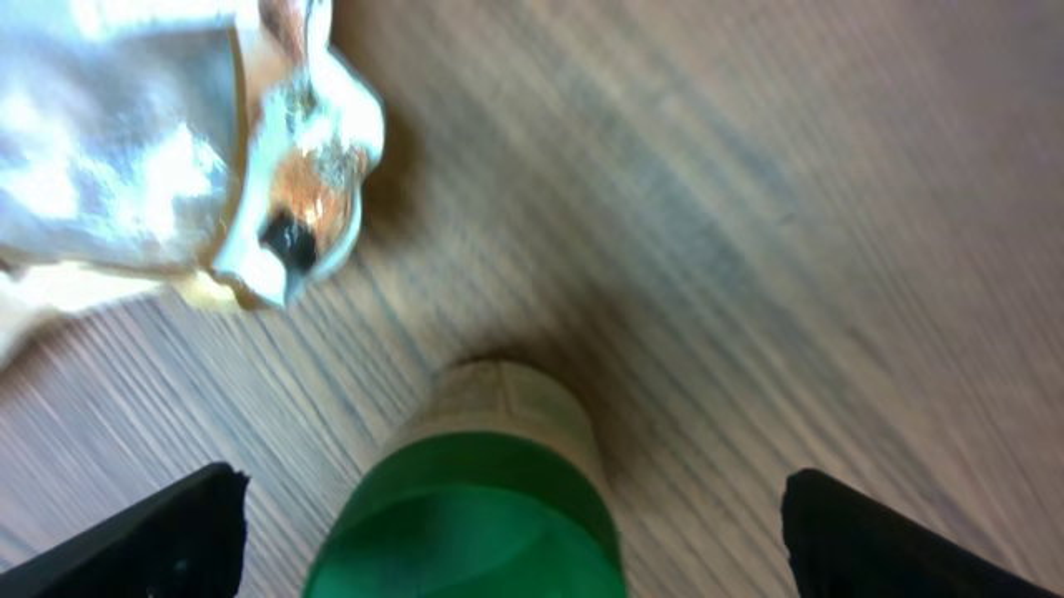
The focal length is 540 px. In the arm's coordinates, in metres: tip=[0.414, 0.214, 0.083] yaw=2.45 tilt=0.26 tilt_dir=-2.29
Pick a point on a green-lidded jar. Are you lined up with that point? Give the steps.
Green-lidded jar: pixel (474, 520)
Going straight down, the gripper lands at: (526, 466)
Offset right in the image ≈ -0.009 m
Offset up in the image ≈ -0.008 m
Image right, in the arm's axes = (cos(yaw), sin(yaw)) = (cos(2.45), sin(2.45)) = (-0.770, 0.638)
Image up, in the arm's axes = (-sin(yaw), cos(yaw)) = (-0.638, -0.770)
Move = offset right · image right + offset up · image up = -0.009 · (-0.770, 0.638) + (-0.008) · (-0.638, -0.770) = (0.012, 0.000) m
New position = tip + move = (0.414, 0.214) + (0.012, 0.000) = (0.426, 0.214) m
Distance to move = √(0.012² + 0.000²) = 0.012 m
Lined up (within 0.02 m)? 0.012 < 0.02, so yes
